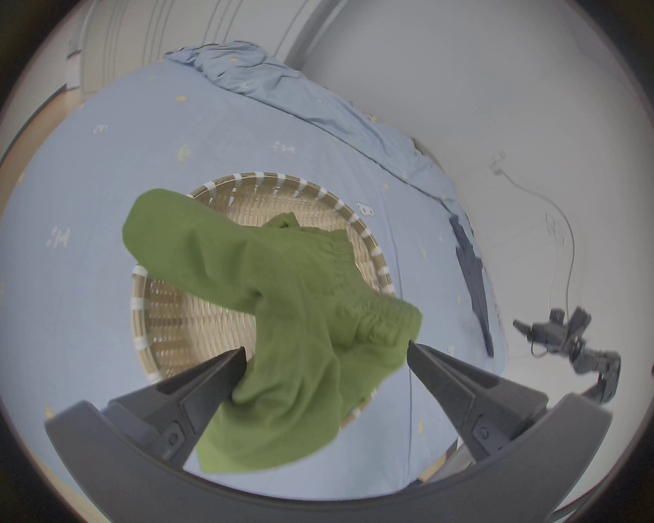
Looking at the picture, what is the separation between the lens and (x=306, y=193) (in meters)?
0.214

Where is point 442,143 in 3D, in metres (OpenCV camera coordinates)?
(1.180, -1.203, 1.394)

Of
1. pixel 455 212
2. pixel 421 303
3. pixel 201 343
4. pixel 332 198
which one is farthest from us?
pixel 455 212

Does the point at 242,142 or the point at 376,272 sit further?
the point at 242,142

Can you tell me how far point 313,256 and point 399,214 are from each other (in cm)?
38.1

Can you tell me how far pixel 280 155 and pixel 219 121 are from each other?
6.37 inches

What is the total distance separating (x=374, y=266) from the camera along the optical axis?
0.798ft

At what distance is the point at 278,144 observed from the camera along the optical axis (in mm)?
333

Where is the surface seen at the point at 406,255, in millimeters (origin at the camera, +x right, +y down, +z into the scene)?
(198, -14, 417)

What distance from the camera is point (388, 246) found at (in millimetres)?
388

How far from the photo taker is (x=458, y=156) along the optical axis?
1211 mm

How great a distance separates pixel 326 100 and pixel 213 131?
0.434 meters

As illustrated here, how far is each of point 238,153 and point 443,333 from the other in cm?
61.7

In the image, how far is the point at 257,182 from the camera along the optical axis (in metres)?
0.179

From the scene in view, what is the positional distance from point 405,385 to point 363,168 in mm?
550

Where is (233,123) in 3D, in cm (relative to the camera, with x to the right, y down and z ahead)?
(-20.1, -30.0, 29.3)

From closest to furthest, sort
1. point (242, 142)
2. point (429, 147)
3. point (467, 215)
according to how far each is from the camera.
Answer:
point (242, 142)
point (467, 215)
point (429, 147)

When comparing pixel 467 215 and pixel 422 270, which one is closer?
pixel 422 270

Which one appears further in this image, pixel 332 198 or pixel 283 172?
pixel 283 172

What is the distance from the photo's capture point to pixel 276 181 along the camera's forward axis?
0.189 metres

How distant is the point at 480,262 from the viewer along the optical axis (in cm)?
80.4

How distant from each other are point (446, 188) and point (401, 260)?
742 millimetres

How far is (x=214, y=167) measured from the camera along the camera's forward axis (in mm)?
236
